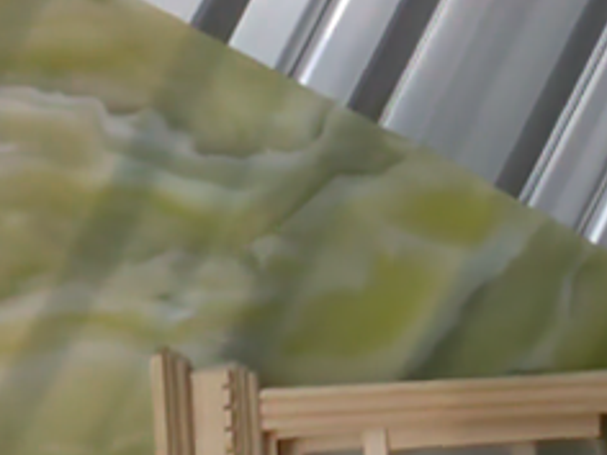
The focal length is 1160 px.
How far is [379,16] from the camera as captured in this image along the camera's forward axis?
10.73 inches

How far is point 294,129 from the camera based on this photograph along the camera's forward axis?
10.66 inches

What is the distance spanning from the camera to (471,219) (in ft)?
0.896

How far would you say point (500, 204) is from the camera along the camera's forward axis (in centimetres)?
27.3

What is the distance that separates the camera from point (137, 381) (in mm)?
273

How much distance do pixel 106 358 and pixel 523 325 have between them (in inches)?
3.81

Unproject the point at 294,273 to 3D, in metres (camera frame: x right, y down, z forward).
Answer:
(-0.002, 0.011, 0.273)

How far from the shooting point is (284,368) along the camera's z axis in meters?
0.274

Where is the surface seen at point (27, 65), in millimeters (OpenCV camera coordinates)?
(-61, -36, 269)

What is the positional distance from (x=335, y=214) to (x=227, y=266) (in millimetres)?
27

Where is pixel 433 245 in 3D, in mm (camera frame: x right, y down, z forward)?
(31, 4, 273)

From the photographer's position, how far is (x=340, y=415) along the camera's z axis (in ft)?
0.849

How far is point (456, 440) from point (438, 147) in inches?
2.70

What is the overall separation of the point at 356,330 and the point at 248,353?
25 millimetres

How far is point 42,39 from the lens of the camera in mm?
268

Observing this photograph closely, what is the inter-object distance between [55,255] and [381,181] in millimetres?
75

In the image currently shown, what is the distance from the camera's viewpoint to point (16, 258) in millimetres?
271

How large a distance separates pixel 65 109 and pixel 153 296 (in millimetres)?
47
